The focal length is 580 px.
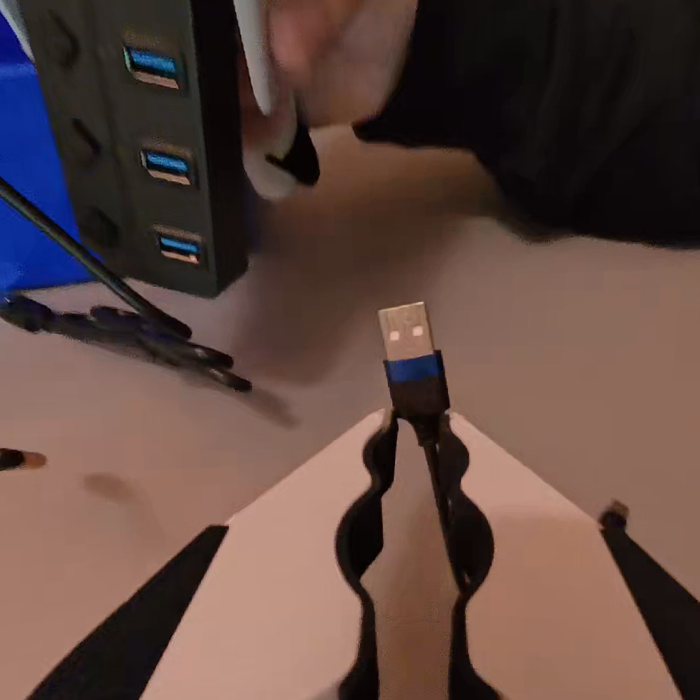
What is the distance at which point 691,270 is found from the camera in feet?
1.002

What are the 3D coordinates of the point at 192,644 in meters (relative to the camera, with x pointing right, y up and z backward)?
(-0.021, -0.039, -0.071)

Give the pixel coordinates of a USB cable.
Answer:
(414, 368)

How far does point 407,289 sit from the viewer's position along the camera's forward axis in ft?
1.007

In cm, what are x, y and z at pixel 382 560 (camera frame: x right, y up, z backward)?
(1.3, -8.3, -21.5)

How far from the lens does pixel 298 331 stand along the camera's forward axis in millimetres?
293

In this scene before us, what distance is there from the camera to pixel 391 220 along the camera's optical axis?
340mm

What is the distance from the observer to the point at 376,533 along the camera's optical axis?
0.343 feet

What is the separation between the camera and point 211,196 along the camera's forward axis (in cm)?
17.6

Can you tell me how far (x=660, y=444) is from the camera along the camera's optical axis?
239mm

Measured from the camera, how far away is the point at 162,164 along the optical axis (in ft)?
0.572
